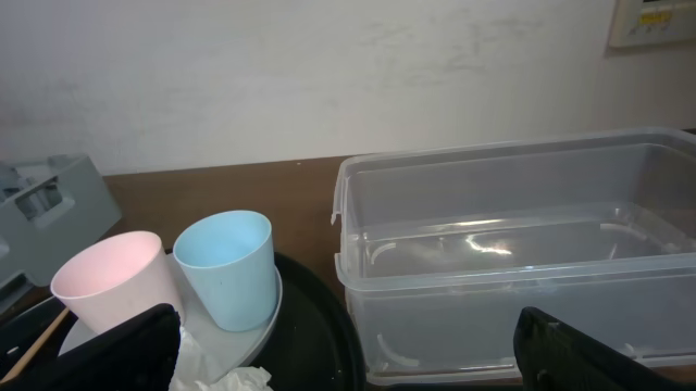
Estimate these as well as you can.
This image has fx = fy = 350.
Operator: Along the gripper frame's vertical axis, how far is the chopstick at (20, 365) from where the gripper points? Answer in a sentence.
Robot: In the tool frame, the chopstick at (20, 365)'s up/down displacement from the approach line is 18.8 cm down.
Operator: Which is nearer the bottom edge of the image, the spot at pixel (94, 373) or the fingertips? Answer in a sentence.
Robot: The spot at pixel (94, 373) is nearer the bottom of the image than the fingertips.
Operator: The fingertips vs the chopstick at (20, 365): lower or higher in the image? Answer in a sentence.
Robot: The fingertips are higher in the image.
